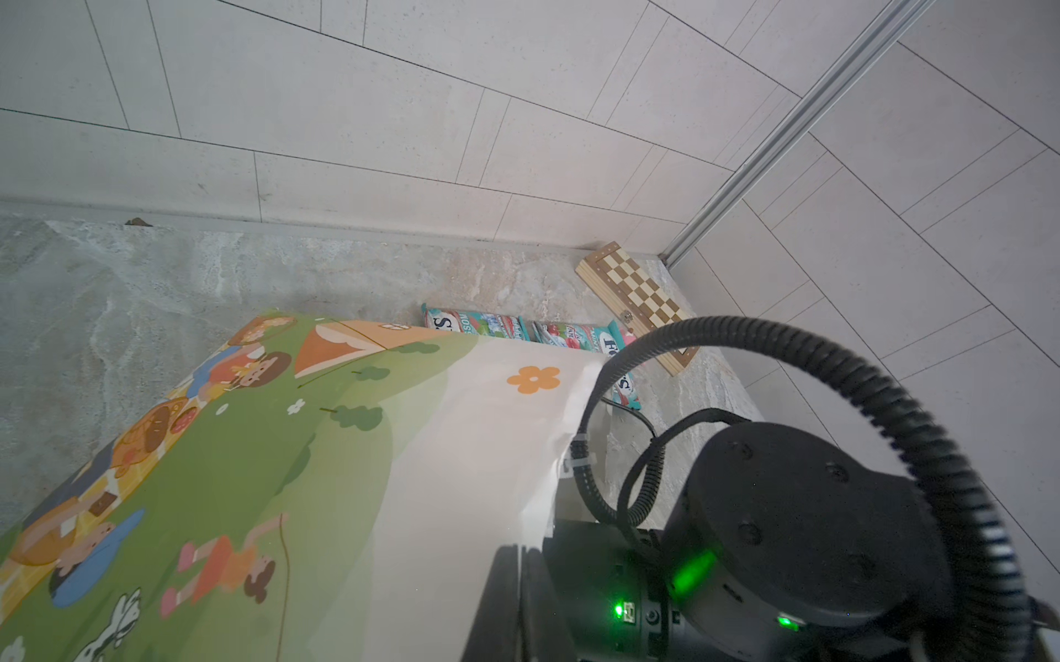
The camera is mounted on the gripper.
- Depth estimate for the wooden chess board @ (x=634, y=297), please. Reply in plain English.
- 64.8 centimetres, roughly.
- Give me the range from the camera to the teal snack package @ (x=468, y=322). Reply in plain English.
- 46.3 centimetres.
